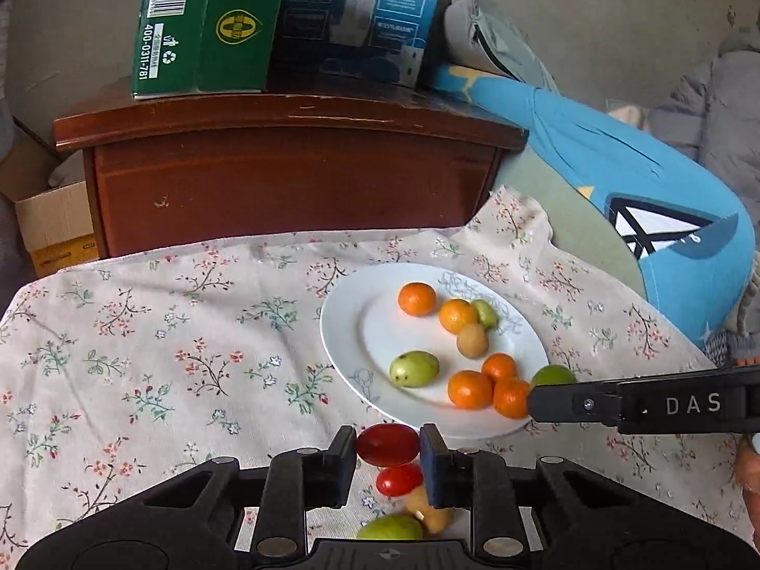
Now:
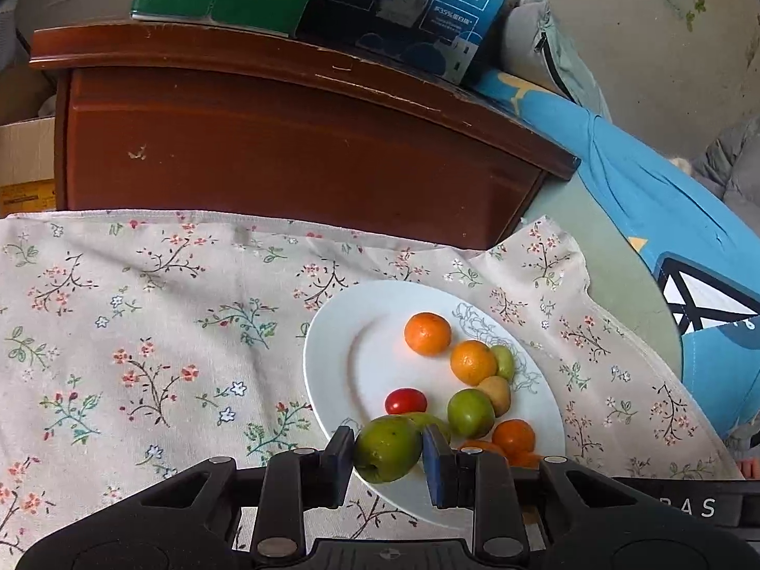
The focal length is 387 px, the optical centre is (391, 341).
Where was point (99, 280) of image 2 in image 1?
[151, 305]
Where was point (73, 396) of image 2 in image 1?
[149, 388]
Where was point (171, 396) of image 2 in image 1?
[225, 374]
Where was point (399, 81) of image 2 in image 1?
[354, 106]
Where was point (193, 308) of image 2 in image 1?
[230, 311]
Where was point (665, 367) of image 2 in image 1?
[630, 292]
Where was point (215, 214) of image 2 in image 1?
[233, 239]
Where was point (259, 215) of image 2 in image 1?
[268, 233]
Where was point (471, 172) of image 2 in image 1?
[434, 163]
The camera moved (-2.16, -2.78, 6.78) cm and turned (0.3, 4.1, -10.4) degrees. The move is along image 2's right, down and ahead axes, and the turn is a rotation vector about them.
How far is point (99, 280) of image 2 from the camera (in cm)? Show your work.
In image 1: (151, 305)
Lens distortion: too large to triangulate
Depth by eye ~ 20.5 cm
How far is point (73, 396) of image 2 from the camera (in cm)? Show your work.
In image 1: (149, 388)
Lens distortion: too large to triangulate
Depth by eye ~ 15.5 cm
